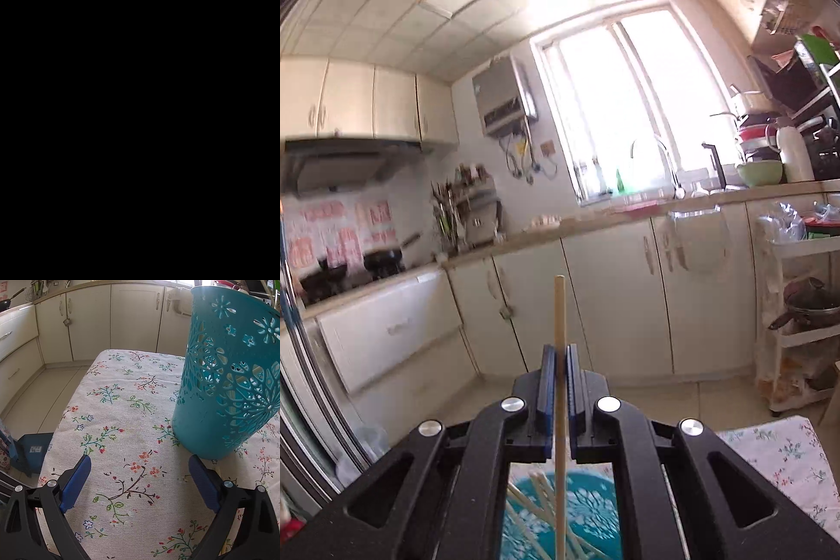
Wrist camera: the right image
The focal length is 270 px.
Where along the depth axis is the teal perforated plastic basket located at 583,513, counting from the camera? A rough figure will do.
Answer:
16cm.
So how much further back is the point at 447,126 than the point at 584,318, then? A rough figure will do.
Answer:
50cm.
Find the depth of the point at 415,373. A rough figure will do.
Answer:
110cm.
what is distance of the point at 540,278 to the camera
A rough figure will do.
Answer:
117cm.
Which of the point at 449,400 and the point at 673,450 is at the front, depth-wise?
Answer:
The point at 673,450.
